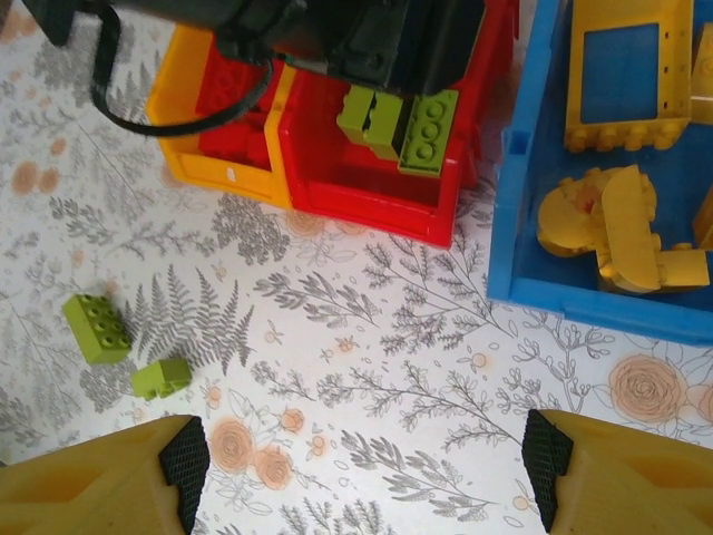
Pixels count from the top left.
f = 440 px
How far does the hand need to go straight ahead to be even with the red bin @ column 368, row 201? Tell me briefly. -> Close to 210 mm.
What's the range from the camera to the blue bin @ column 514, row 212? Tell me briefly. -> Looks like 192 mm.
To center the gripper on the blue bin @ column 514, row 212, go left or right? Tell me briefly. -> Easy: right.
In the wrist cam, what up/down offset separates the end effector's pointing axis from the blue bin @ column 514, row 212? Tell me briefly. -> You need 12 mm up.
